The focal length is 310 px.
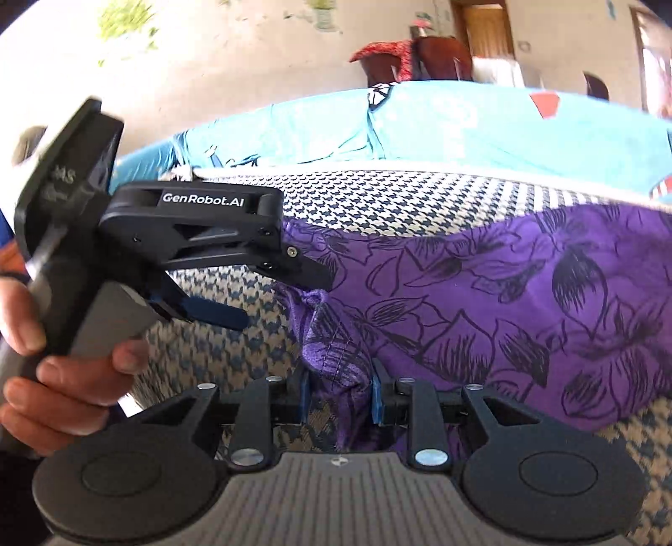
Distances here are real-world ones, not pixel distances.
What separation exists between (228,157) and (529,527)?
0.912 metres

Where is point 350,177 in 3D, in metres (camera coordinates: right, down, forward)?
(0.022, -0.206, 0.537)

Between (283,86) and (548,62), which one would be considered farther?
(548,62)

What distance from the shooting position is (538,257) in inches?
8.77

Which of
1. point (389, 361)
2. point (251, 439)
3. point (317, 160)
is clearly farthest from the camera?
point (317, 160)

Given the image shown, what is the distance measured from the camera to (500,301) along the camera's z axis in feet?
0.697

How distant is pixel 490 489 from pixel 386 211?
1.265 ft

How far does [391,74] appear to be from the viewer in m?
1.471

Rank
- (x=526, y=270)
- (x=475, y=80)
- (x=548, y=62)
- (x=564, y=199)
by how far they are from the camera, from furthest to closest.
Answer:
(x=548, y=62)
(x=475, y=80)
(x=564, y=199)
(x=526, y=270)

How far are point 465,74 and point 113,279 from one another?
1.649 metres

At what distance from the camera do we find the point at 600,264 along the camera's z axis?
180mm

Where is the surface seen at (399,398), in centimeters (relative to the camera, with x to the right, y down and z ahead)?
(1.8, 3.1, 8.8)

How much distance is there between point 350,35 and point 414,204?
1.963 m

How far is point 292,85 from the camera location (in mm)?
1470

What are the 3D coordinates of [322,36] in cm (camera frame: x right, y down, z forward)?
(-9.8, -157.1, 145.4)

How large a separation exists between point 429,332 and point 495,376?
5.8cm

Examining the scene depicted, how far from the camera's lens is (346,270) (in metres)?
0.283

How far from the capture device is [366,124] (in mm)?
557

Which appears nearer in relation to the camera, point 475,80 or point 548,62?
point 475,80

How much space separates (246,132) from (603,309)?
32.30 inches

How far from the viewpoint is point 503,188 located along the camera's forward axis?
0.402 m

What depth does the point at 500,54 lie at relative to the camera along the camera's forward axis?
8.951 feet

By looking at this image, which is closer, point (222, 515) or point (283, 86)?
point (222, 515)
